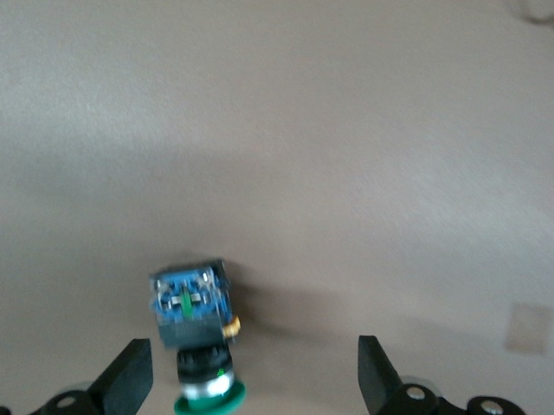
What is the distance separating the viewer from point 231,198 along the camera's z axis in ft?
0.65

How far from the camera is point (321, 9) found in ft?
0.62

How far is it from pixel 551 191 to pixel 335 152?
0.399 ft

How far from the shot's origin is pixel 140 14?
0.631ft

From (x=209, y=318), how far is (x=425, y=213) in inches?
5.11

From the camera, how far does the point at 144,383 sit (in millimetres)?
142

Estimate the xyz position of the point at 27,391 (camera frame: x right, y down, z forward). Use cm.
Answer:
(-15.1, 11.2, 21.1)

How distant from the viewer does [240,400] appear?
0.609 feet

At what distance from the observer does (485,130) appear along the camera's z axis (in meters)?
0.19

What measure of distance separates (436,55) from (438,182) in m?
0.07

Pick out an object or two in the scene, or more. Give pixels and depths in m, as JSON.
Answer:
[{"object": "green button", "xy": [195, 332], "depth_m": 0.178}]

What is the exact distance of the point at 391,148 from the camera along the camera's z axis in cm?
19.3

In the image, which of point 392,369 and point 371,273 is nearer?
point 392,369

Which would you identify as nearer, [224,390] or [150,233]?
[224,390]

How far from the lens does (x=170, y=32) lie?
0.632 ft

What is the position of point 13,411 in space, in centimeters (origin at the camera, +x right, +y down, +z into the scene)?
(-16.1, 12.5, 21.2)

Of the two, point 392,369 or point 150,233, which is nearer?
point 392,369

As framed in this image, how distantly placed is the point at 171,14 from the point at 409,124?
0.14m
